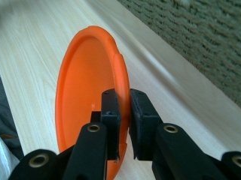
Range to the spot at [133, 21]?
258 mm

Which of the spot at [65, 131] or the spot at [240, 93] is the shorter distance from the camera?
the spot at [240, 93]

depth of the spot at [199, 55]
186 mm

Looking at this photo, what's the depth of the spot at [187, 58]?
213 mm

Which would the camera see as farther away: the spot at [155, 166] or the spot at [126, 163]?
the spot at [126, 163]

